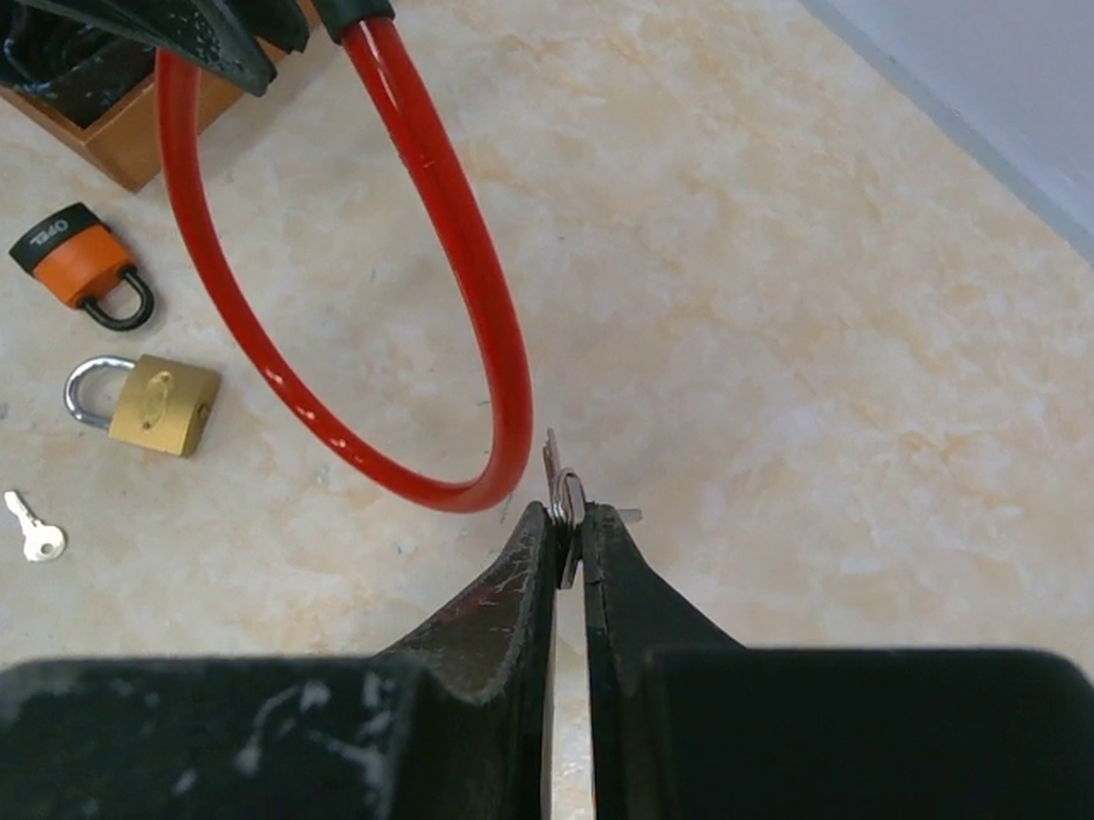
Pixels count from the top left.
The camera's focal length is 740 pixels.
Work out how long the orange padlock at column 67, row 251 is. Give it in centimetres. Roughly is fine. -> approx. 7 centimetres
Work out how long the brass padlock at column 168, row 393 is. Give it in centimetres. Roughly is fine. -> approx. 8 centimetres
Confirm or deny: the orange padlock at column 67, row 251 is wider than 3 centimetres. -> yes
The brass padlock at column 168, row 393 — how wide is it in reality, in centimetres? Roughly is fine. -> approx. 5 centimetres
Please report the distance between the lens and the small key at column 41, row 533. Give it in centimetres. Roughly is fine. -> approx. 37 centimetres
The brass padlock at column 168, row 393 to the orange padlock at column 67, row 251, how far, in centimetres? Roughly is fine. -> approx. 10 centimetres
